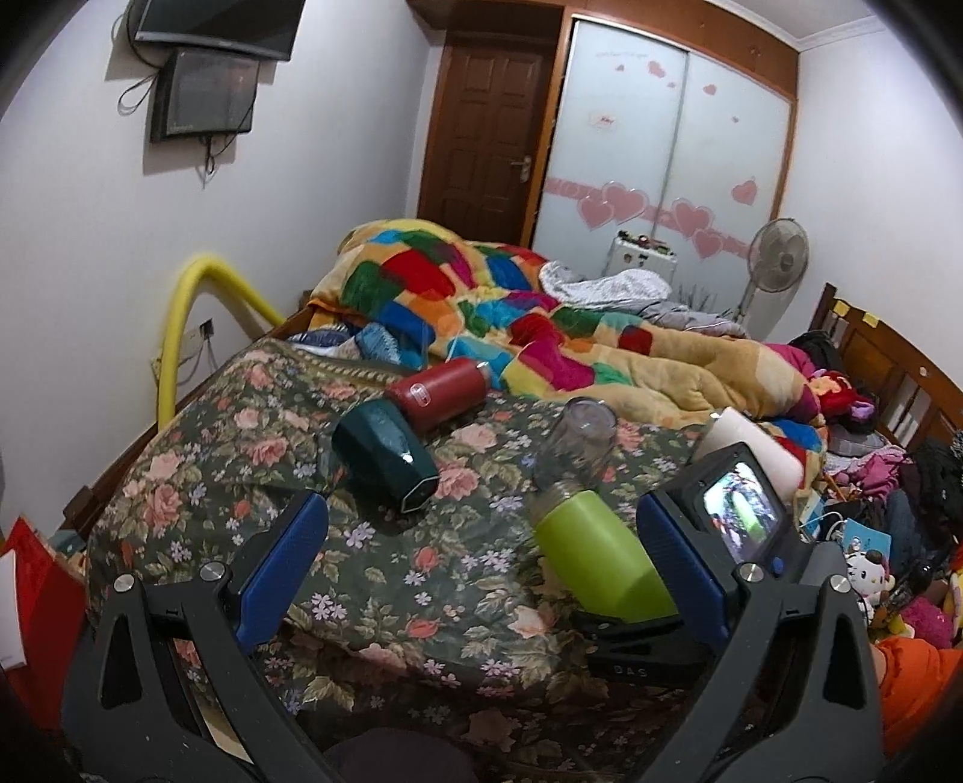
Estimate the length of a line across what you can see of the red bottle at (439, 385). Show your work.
Physical size ≈ 5.8 cm
Edge pixels: (430, 368), (455, 417)
Apparent size = sqrt((455 - 430)^2 + (417 - 368)^2) = 55 px
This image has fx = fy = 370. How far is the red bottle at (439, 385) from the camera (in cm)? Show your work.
Distance from the camera = focal length * physical size / apparent size = 370 * 5.8 / 55 = 39.0 cm
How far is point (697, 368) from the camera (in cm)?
71.7
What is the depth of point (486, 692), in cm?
19.8
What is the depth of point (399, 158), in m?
2.273
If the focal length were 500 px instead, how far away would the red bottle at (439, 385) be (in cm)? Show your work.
Distance from the camera = focal length * physical size / apparent size = 500 * 5.8 / 55 = 52.7 cm
